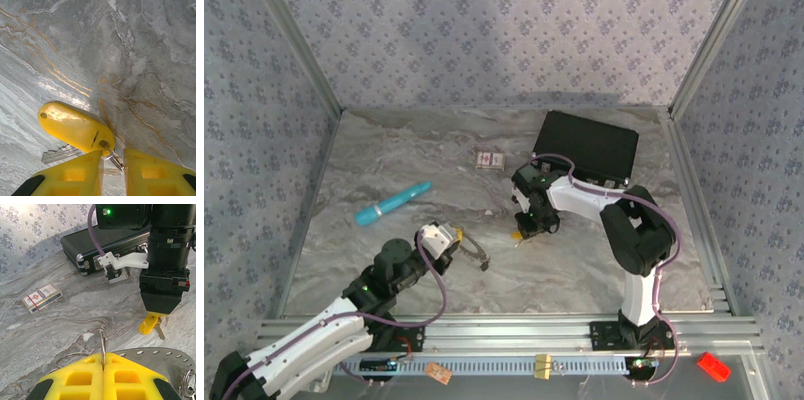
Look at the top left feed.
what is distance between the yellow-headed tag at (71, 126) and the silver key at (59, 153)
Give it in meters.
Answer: 0.027 m
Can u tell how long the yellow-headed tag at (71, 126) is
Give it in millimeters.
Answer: 50 mm
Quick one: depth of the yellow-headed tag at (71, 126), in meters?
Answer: 0.096 m
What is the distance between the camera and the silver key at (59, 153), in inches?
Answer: 4.3 in
